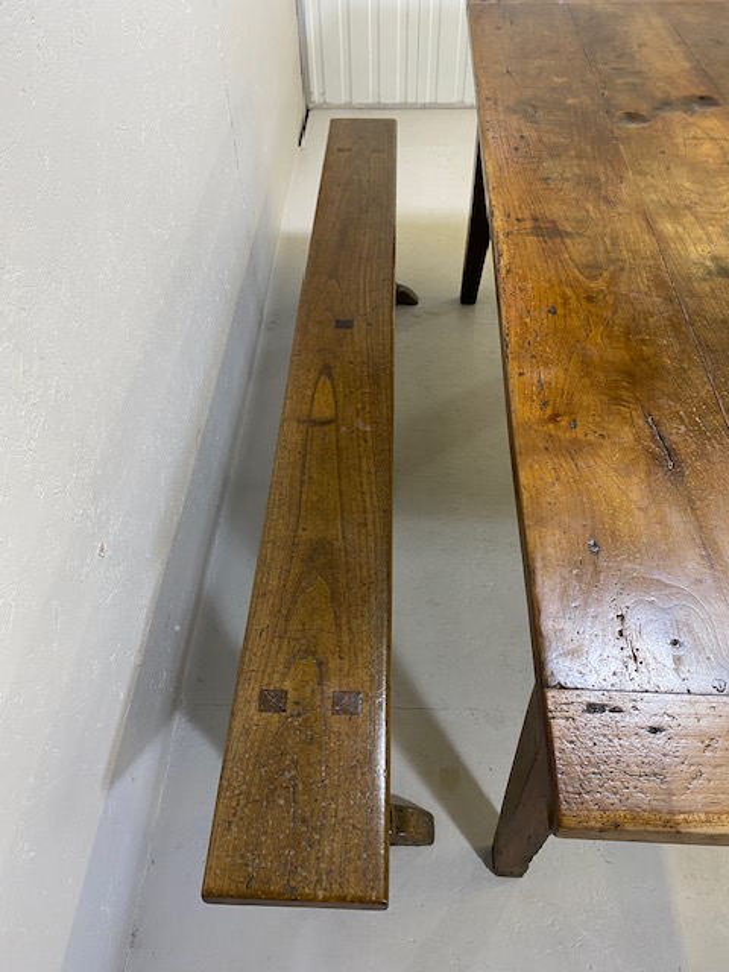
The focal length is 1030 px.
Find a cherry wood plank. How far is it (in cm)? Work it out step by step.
Location: (325, 576)
Edges: (295, 898), (362, 120)
Apparent size = sqrt((362 - 295)**2 + (898 - 120)**2) = 781 px
Real size ~ 137.3 cm
Distance from the camera = focal length * real size / apparent size = 1030 * 137.3 / 781 = 181.1 cm
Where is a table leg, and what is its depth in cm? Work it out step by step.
Location: (526, 799)
Edges: (514, 877), (538, 690)
Apparent size = sqrt((538 - 514)**2 + (877 - 690)**2) = 189 px
Real size ~ 33.6 cm
Distance from the camera = focal length * real size / apparent size = 1030 * 33.6 / 189 = 183.1 cm
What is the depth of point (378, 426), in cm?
212.6
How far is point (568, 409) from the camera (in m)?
1.57
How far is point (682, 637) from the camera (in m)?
1.34
